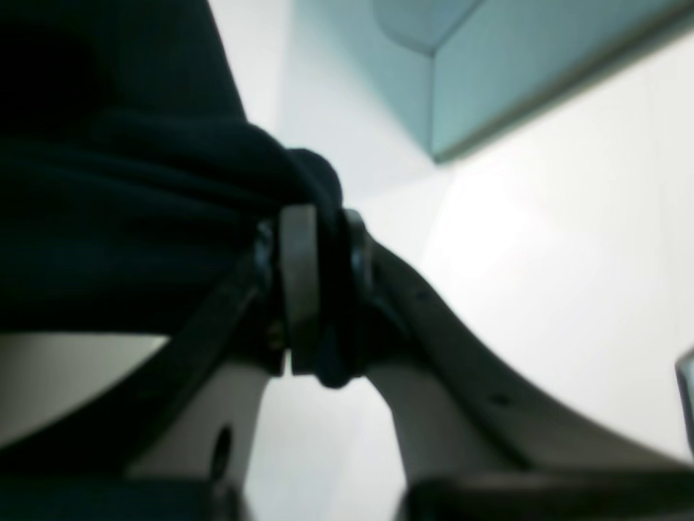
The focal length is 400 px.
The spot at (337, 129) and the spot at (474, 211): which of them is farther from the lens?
Of the two, the spot at (337, 129) and the spot at (474, 211), the farther is the spot at (474, 211).
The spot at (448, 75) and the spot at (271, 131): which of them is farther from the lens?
Of the two, the spot at (448, 75) and the spot at (271, 131), the farther is the spot at (448, 75).
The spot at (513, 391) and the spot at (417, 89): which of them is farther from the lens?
Of the two, the spot at (513, 391) and the spot at (417, 89), the farther is the spot at (417, 89).
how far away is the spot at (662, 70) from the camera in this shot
In camera coordinates, the spot at (662, 70) has a depth of 49.8 centimetres.
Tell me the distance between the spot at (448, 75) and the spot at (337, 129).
The actual distance between the spot at (448, 75) and the spot at (337, 129) is close to 9.8 centimetres.
